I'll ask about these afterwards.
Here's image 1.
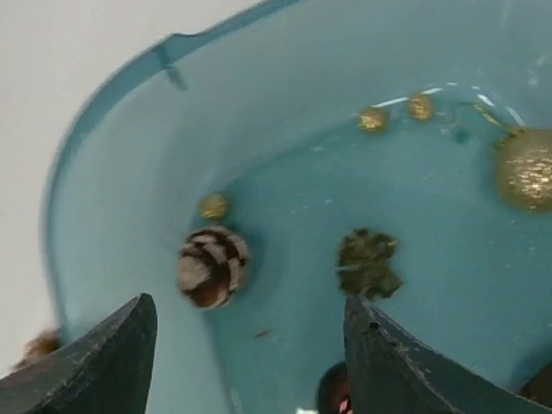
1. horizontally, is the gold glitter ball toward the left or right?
right
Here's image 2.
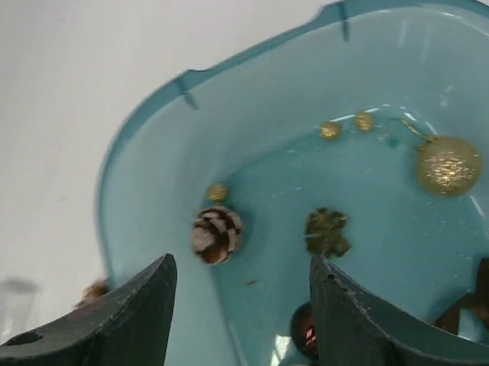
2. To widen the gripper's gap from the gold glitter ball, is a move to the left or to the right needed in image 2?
left
